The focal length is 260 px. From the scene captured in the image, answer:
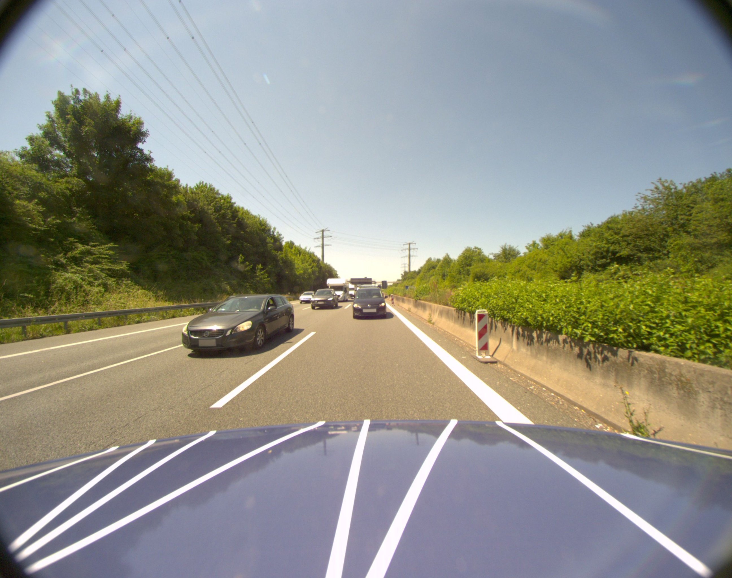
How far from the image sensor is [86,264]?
17111 millimetres

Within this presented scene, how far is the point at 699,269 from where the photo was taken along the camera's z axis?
21.3m

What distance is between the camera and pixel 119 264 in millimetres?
18810

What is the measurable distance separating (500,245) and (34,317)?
71.0 m

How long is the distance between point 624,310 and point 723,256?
92.8ft

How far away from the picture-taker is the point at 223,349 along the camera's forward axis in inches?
251

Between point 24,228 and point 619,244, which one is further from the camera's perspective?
point 619,244

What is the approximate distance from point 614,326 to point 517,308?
81.1 inches

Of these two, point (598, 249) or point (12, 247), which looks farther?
point (598, 249)

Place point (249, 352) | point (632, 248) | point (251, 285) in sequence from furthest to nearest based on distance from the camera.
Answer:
point (251, 285) → point (632, 248) → point (249, 352)

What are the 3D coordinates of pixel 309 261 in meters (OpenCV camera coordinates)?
(-14.51, -7.61, 63.88)

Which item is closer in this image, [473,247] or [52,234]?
[52,234]

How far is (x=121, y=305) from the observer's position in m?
15.7

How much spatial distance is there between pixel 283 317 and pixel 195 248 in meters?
29.8

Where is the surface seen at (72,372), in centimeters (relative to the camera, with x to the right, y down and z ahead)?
(-654, 178, 569)

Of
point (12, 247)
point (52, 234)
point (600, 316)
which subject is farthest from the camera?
point (52, 234)

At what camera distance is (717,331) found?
2366mm

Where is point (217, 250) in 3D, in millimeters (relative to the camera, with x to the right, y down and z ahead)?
(-20736, -5699, 35581)

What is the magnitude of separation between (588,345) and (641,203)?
3651 centimetres

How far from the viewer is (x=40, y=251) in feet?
51.3

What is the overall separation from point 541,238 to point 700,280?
31.9m

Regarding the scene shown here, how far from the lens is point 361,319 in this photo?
13894 mm

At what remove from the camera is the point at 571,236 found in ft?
138
